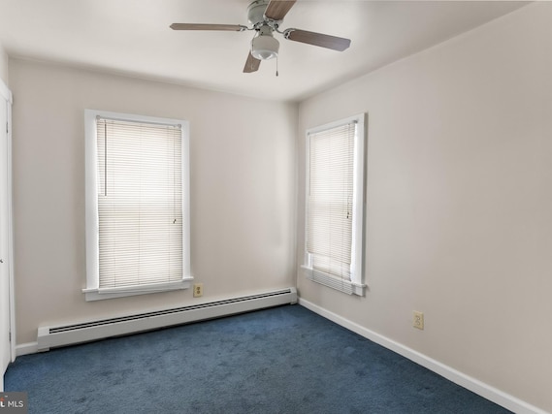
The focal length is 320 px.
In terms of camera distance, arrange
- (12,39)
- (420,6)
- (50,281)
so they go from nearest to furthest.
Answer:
(420,6) < (12,39) < (50,281)

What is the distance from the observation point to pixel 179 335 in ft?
10.1

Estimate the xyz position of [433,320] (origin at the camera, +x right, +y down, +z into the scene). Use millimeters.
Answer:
(1214, 878, 2517)

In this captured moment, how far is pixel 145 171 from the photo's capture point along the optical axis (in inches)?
124

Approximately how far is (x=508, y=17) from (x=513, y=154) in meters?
0.86

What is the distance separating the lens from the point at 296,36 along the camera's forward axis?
190 centimetres

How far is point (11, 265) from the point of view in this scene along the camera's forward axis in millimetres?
2579

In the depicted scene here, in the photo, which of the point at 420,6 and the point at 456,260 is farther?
the point at 456,260

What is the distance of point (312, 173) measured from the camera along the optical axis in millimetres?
3748

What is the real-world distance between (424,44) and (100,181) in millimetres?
2969

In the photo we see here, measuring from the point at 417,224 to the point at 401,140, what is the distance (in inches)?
28.6

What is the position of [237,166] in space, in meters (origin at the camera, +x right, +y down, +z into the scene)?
(-0.45, -0.47, 3.69)

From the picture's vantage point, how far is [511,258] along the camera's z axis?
6.77ft

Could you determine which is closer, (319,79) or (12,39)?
(12,39)

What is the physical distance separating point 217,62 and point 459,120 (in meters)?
1.97

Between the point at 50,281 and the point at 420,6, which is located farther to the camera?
the point at 50,281

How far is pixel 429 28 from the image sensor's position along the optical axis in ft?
7.31

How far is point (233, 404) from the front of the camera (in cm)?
208

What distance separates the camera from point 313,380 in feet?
7.77

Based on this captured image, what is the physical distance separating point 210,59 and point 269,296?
261 cm

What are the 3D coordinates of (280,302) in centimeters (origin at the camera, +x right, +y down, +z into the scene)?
(6, 115, 391)

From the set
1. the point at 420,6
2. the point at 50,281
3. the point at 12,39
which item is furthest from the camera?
the point at 50,281

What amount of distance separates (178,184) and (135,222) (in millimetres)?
571
